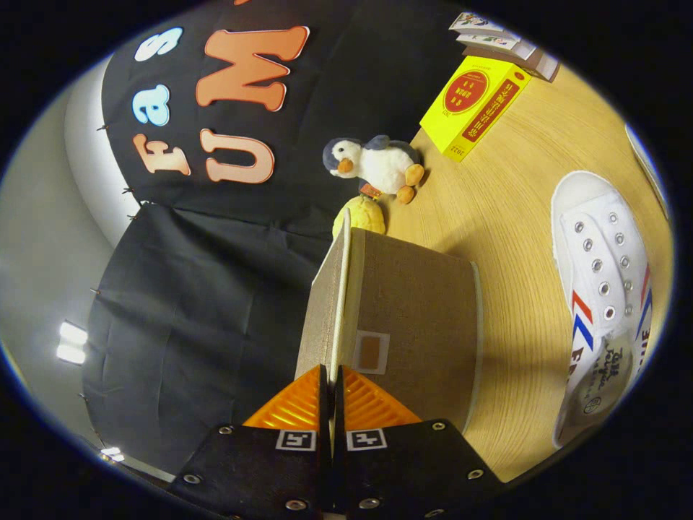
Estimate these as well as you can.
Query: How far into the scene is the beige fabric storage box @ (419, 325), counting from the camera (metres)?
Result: 0.182 metres
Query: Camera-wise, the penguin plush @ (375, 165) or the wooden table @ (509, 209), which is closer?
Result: the wooden table
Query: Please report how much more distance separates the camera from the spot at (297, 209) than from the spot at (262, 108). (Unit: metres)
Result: 0.496 metres
